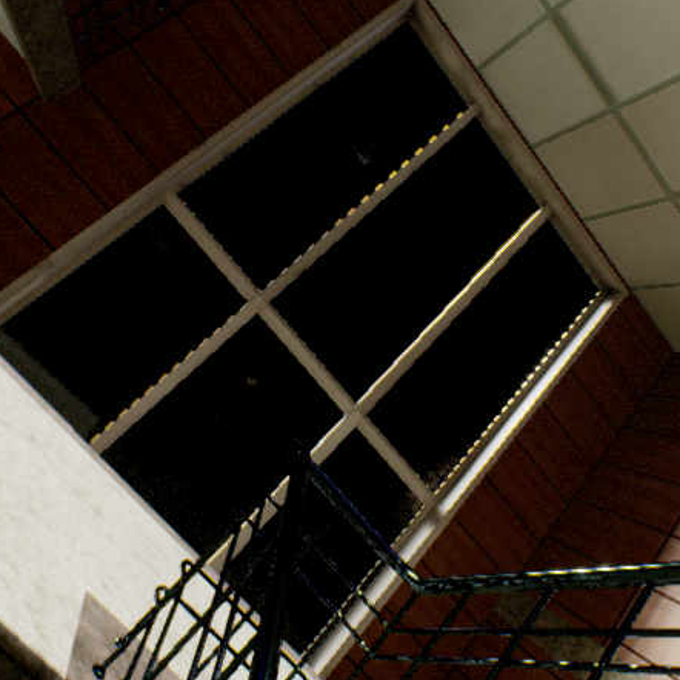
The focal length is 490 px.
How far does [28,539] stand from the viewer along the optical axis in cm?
192

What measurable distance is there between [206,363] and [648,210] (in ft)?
14.5

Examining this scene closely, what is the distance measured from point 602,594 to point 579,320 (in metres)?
2.69

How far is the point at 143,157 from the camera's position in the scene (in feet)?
12.3

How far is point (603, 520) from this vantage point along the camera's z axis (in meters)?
5.05

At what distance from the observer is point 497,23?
4.42 m

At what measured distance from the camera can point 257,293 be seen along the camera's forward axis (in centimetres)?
431

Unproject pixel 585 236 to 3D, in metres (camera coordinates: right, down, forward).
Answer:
(2.69, -1.18, 5.50)

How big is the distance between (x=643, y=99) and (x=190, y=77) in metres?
3.82

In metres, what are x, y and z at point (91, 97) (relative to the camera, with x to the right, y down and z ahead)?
(-1.96, -1.92, 3.59)

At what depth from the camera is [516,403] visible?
539 centimetres

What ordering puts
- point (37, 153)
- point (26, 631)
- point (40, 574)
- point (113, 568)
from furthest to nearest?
point (37, 153), point (113, 568), point (40, 574), point (26, 631)

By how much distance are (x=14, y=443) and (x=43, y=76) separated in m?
2.43

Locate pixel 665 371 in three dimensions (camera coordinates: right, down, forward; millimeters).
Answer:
(3710, 313, 5936)

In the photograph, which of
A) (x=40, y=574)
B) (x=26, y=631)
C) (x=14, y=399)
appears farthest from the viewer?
(x=14, y=399)

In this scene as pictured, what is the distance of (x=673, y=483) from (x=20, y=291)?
19.1 ft

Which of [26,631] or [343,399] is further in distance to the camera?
[343,399]

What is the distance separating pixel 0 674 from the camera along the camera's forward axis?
1478 mm

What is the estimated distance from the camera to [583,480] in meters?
5.54

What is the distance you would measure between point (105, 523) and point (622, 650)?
155 inches

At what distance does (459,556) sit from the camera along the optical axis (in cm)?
495

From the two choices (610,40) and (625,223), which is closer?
(610,40)

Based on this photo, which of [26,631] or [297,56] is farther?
[297,56]
